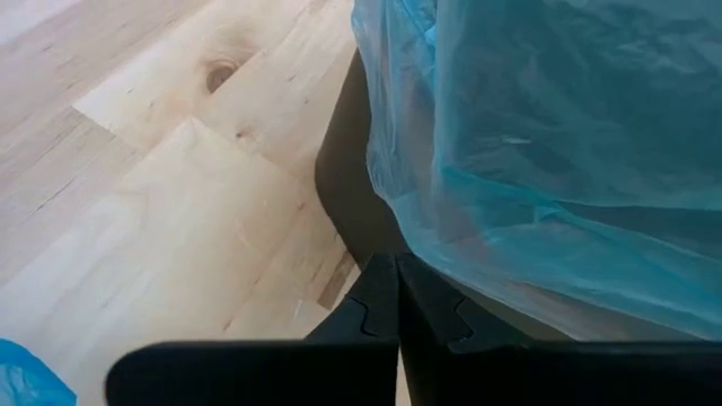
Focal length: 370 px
[INFO] nearer of the point at <317, 252> and the point at <417, 290>: the point at <417, 290>
[INFO] distance from camera to the point at <47, 31>: 20 centimeters
[INFO] the point at <149, 25> z-depth: 22 centimeters
[INFO] closest to lens, the point at <319, 114> or the point at <245, 218>: the point at <245, 218>
[INFO] the point at <202, 291> z-depth: 18 centimeters
[INFO] distance from the point at <47, 31> to the point at <245, 218>: 15 centimeters
[INFO] line length the point at <202, 291> to the point at <317, 252>: 7 centimeters
